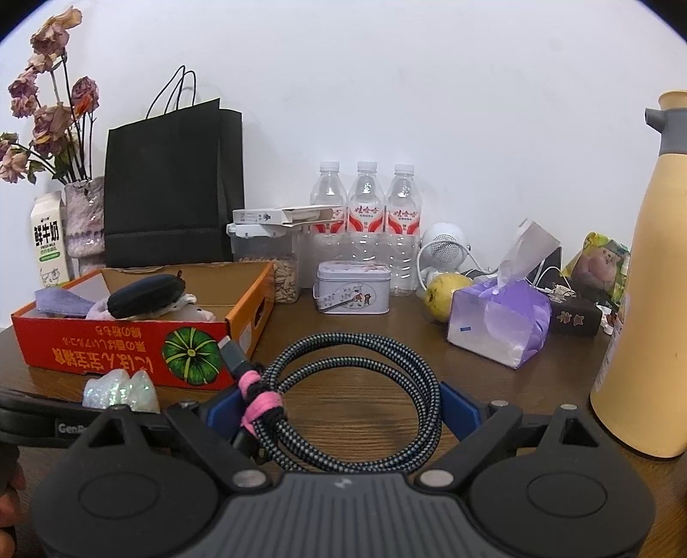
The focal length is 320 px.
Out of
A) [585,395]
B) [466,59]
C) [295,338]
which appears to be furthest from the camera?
[466,59]

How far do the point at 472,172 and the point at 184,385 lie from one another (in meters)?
0.55

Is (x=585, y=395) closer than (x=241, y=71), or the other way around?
(x=585, y=395)

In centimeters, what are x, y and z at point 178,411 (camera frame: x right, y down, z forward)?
(-4.8, 3.0, 8.0)

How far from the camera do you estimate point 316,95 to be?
0.47 meters

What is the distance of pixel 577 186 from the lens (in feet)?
1.61

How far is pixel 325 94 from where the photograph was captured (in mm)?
465

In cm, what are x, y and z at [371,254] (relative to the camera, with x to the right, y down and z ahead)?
(4.4, -8.9, 51.4)

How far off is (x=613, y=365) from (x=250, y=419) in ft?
0.95

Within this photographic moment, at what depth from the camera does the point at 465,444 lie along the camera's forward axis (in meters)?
0.07

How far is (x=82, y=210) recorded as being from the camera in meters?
0.42

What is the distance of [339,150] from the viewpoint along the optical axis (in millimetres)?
502

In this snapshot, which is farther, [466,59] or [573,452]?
[466,59]

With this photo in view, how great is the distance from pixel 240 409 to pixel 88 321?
0.24m

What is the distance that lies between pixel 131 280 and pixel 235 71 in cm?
42.3

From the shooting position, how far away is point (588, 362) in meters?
0.31

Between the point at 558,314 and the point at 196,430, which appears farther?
the point at 558,314

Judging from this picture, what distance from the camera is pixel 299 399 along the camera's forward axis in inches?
10.54

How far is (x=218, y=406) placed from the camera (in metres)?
0.10

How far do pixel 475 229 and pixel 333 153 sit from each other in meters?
0.29

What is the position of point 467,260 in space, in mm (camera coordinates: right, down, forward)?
(208, -82, 504)

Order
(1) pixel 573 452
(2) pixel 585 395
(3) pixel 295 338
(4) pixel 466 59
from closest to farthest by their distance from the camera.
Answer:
(1) pixel 573 452 < (2) pixel 585 395 < (3) pixel 295 338 < (4) pixel 466 59

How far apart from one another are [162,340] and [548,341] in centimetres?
45.8
